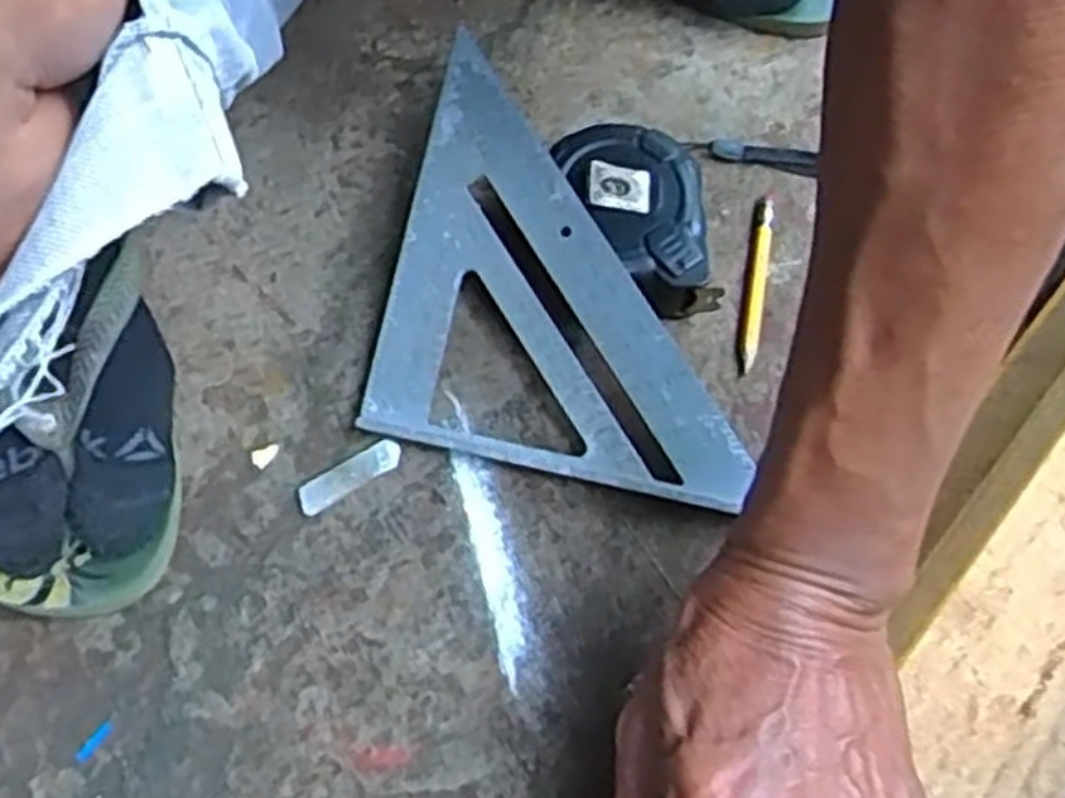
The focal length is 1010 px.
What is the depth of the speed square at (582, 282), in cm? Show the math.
Opposite edges: (469, 32), (368, 433)
Actual span across the view ~ 17.5 cm
Apparent span = sqrt((469 - 368)**2 + (433 - 32)**2) = 414 px
Depth = focal length * actual span / apparent span = 1010 * 17.5 / 414 = 42.7 cm
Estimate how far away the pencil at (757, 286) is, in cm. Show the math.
Opposite edges: (768, 195), (743, 377)
Actual span across the view ~ 8.4 cm
Apparent span = sqrt((768 - 743)**2 + (377 - 195)**2) = 184 px
Depth = focal length * actual span / apparent span = 1010 * 8.4 / 184 = 46.1 cm
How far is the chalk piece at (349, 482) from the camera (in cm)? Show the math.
Opposite edges: (299, 507), (401, 446)
Actual span across the view ~ 4.9 cm
Apparent span = sqrt((401 - 299)**2 + (507 - 446)**2) = 119 px
Depth = focal length * actual span / apparent span = 1010 * 4.9 / 119 = 41.6 cm
